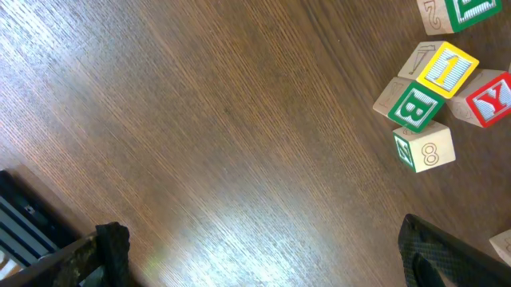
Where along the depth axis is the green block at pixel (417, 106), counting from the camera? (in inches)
7.4 in

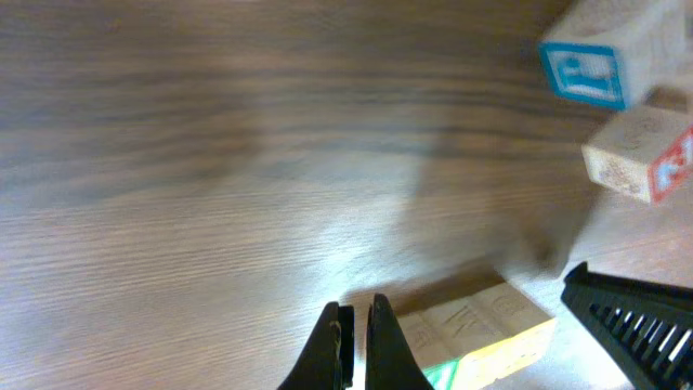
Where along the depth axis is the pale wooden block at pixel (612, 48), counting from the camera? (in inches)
4.4 in

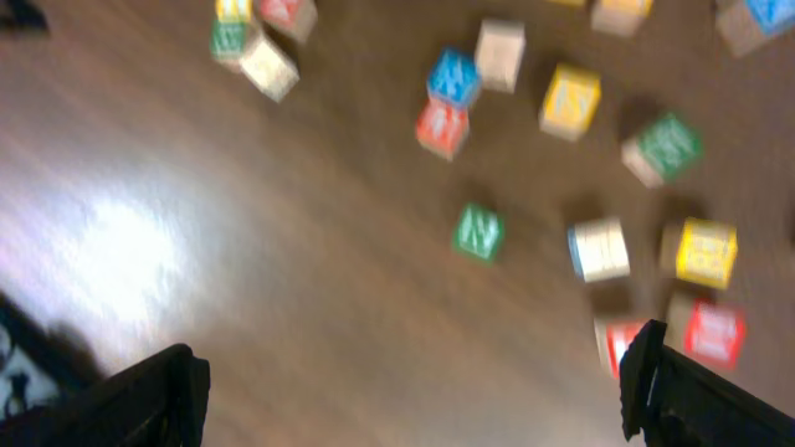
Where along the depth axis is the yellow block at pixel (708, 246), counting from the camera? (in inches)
10.2 in

